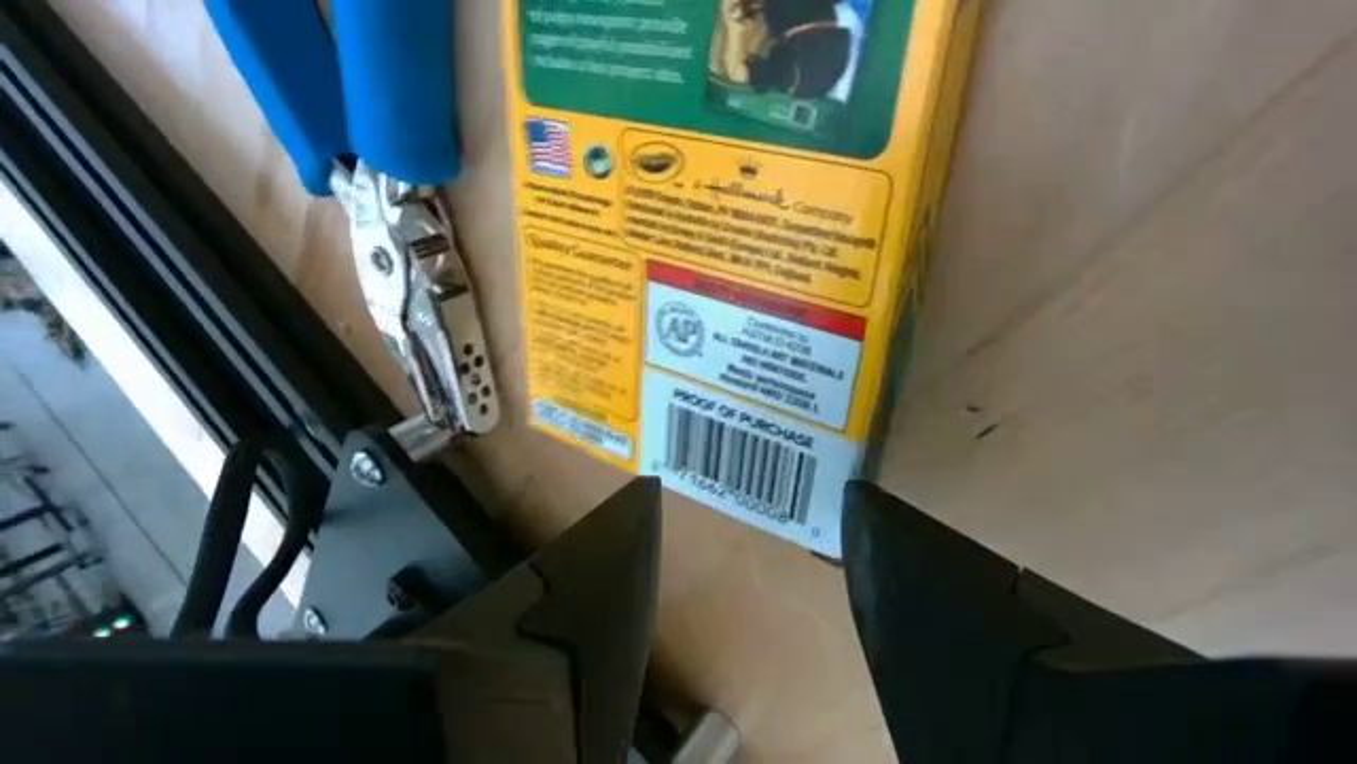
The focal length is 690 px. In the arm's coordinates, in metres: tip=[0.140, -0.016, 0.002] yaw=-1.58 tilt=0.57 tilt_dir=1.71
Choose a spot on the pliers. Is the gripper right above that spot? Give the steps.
Pliers: pixel (393, 172)
Spot straight below the gripper: (764, 492)
Error right in the picture ≈ -0.082 m
Error up in the picture ≈ 0.046 m
Picture right, in the arm's axes = (cos(yaw), sin(yaw)) = (cos(-1.58), sin(-1.58)) = (-0.009, -1.000)
Picture up, in the arm's axes = (-sin(yaw), cos(yaw)) = (1.000, -0.009)
Move = error right · picture right + error up · picture up = -0.082 · (-0.009, -1.000) + 0.046 · (1.000, -0.009) = (0.047, 0.082) m
Target = tip + move = (0.140, -0.016) + (0.047, 0.082) = (0.187, 0.066) m
Length of the move = √(0.047² + 0.082²) = 0.095 m
Lined up (within 0.02 m)? 0.095 ≥ 0.02, so no
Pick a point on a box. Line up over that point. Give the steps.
Box: pixel (721, 253)
Spot straight below the gripper: (764, 492)
Error right in the picture ≈ -0.008 m
Error up in the picture ≈ 0.039 m
Picture right, in the arm's axes = (cos(yaw), sin(yaw)) = (cos(-1.58), sin(-1.58)) = (-0.009, -1.000)
Picture up, in the arm's axes = (-sin(yaw), cos(yaw)) = (1.000, -0.009)
Move = error right · picture right + error up · picture up = -0.008 · (-0.009, -1.000) + 0.039 · (1.000, -0.009) = (0.039, 0.008) m
Target = tip + move = (0.140, -0.016) + (0.039, 0.008) = (0.179, -0.008) m
Length of the move = √(0.039² + 0.008²) = 0.040 m
Lined up before the move (within 0.02 m)? 0.040 ≥ 0.02, so no
